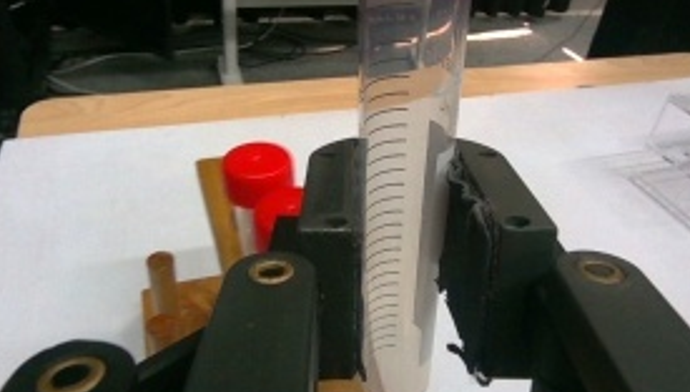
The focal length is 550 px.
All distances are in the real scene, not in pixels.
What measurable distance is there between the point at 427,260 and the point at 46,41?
79.84 inches

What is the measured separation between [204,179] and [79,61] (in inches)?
73.82

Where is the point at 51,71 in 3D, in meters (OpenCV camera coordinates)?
(-0.960, -0.407, 1.767)

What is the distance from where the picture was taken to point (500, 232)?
7.5 cm

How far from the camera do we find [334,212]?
8.0 centimetres

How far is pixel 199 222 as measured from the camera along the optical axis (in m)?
0.331

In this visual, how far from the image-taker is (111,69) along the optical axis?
182.0 centimetres

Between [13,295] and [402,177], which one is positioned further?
[13,295]

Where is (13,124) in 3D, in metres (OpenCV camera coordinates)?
(-0.868, -0.188, 1.422)

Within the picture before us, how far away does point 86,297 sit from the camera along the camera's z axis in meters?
0.279

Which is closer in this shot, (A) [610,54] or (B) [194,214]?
(B) [194,214]

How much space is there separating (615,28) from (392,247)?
5.458ft

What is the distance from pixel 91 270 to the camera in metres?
0.294

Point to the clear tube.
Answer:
[405,157]

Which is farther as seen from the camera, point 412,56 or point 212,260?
point 212,260

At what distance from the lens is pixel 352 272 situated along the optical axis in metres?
0.078

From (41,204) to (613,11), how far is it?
1.589 m

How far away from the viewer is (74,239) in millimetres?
310
